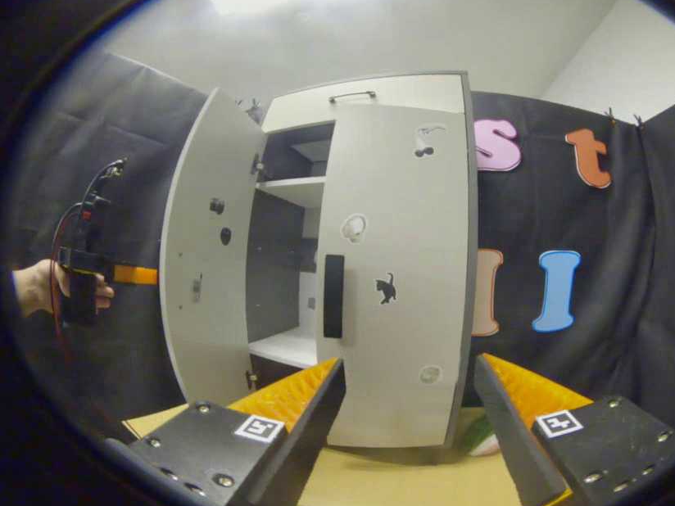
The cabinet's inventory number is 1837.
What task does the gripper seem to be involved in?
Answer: opening or closing a cabinet door
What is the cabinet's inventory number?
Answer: 1837
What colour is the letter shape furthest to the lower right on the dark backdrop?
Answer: blue
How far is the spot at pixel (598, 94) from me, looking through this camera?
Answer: Seen from the camera, the spot at pixel (598, 94) lies at a depth of 27.6 inches.
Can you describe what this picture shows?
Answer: A fisheye view past two gripper jaws shows a pale cabinet with one door open and stickers on its front, set before a dark backdrop with colourful letters, while a hand at the left holds a black and orange device.
